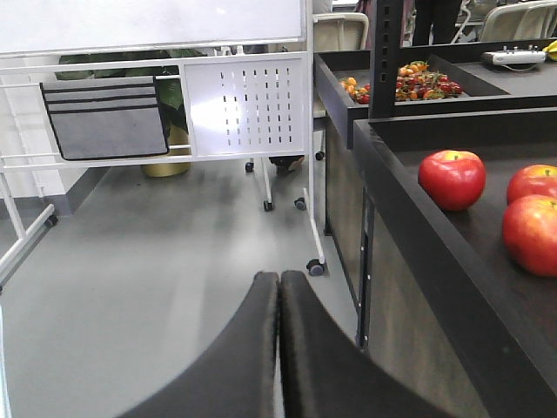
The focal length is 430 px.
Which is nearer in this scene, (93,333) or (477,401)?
(477,401)

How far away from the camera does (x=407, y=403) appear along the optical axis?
0.061m

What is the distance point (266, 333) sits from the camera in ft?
0.277

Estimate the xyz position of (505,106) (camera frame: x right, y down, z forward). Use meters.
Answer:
(0.512, -0.199, 0.967)

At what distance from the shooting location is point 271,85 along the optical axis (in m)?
1.585

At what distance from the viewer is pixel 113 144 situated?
5.413 ft

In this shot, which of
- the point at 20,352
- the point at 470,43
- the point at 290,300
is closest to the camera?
the point at 290,300

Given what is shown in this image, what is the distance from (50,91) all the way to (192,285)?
872 mm

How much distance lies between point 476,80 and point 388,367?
0.822 m

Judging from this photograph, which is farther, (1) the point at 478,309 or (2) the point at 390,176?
(2) the point at 390,176

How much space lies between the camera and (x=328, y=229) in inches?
73.76

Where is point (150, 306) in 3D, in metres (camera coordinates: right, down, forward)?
(-0.444, 0.396, 1.540)

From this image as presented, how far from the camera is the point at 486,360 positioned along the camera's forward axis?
0.392m

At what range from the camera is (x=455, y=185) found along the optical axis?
2.059 ft

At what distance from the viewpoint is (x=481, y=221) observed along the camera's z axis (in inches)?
24.82

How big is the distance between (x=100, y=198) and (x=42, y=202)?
0.949 feet

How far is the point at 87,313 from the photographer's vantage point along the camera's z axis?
5.013 feet

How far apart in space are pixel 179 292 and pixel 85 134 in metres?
0.689

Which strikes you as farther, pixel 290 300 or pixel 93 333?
pixel 93 333

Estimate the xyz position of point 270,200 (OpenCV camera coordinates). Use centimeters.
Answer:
(-2.9, 2.5, 211.8)

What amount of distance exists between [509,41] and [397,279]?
1272 mm

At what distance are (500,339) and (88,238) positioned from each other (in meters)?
1.943

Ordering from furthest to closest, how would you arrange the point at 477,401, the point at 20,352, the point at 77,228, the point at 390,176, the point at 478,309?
the point at 77,228
the point at 20,352
the point at 390,176
the point at 477,401
the point at 478,309
